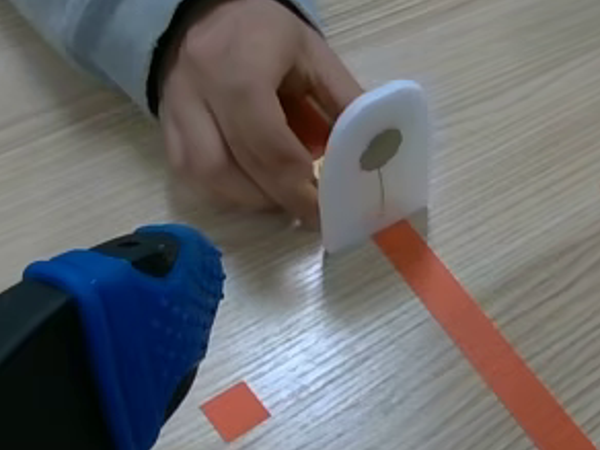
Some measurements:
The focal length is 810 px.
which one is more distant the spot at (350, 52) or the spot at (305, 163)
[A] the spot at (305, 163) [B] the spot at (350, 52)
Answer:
B
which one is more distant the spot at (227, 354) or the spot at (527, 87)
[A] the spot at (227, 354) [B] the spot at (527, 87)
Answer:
B
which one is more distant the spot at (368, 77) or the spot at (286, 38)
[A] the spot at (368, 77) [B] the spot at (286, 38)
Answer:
A
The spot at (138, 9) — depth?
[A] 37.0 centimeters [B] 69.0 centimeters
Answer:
A
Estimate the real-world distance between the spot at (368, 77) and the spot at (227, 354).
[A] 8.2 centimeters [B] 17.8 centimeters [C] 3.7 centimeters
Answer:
B
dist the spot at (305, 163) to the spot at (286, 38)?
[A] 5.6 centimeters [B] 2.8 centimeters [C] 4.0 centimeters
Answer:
A
